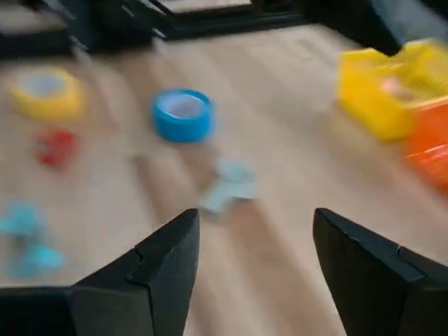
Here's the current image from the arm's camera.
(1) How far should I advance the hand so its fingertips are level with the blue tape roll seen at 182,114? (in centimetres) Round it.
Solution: About 22cm, forward only.
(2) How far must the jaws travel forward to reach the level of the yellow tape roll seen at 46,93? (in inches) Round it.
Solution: Still 9in.
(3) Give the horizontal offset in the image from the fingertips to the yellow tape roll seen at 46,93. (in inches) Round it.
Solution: Roughly 8in to the left.
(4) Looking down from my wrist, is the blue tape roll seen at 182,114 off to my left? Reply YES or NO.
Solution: YES.
